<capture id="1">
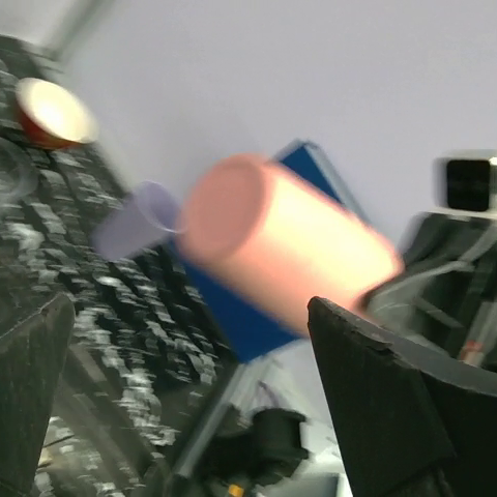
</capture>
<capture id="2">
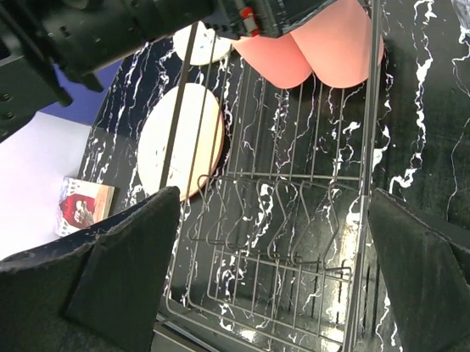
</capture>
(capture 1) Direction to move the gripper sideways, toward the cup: left.
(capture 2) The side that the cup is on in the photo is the right.
